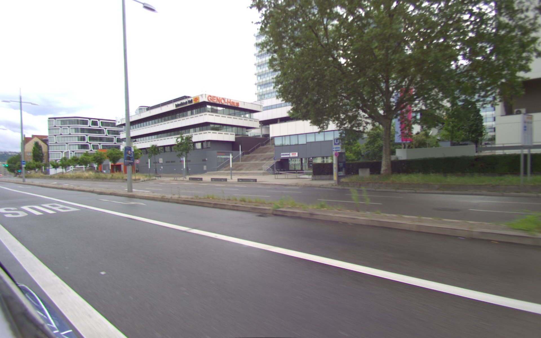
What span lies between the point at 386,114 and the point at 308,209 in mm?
15897

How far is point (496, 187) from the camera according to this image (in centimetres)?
1465

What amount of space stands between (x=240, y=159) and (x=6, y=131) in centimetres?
6007

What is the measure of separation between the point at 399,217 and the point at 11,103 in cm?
5718

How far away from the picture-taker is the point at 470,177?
58.7ft

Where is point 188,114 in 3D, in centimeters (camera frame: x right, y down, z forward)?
(-2030, -1358, 7284)

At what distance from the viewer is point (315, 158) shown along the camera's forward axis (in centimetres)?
4358

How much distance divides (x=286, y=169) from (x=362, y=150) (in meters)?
22.3

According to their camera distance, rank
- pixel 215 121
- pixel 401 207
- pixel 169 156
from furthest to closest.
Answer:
pixel 169 156 > pixel 215 121 > pixel 401 207

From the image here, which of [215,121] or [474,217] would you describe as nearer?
[474,217]

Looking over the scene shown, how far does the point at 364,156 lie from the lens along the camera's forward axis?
128 ft

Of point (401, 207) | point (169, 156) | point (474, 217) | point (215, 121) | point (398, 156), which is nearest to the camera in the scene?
point (474, 217)

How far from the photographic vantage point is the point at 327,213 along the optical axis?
8.31 meters

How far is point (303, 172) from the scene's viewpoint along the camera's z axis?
171 feet

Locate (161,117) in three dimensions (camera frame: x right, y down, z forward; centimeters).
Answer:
(-2860, -1352, 7694)

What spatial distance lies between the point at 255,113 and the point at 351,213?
68.0 metres

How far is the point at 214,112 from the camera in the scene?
71.5m

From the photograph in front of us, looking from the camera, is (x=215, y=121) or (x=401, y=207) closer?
(x=401, y=207)

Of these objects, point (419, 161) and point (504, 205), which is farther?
point (419, 161)

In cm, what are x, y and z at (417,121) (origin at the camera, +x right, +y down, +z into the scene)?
(1069, -321, 1986)

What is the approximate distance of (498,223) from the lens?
637 cm

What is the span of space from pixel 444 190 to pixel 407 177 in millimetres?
4969

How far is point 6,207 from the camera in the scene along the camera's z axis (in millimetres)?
13308
